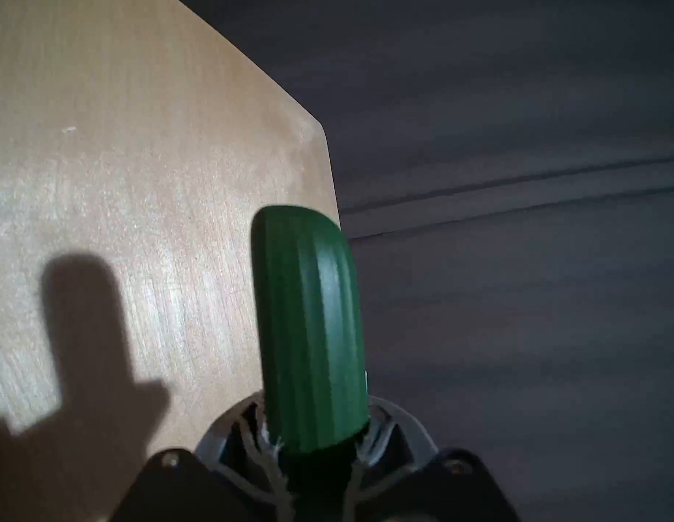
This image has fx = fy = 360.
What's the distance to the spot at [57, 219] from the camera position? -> About 4.1 inches.
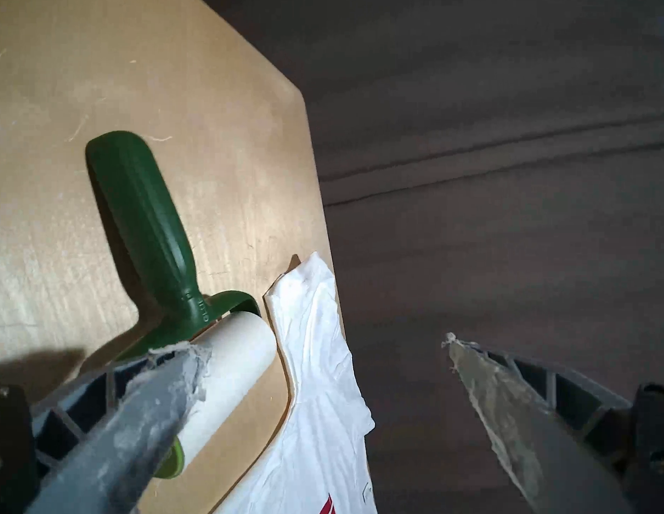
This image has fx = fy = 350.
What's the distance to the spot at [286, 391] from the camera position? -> About 12.6 inches.
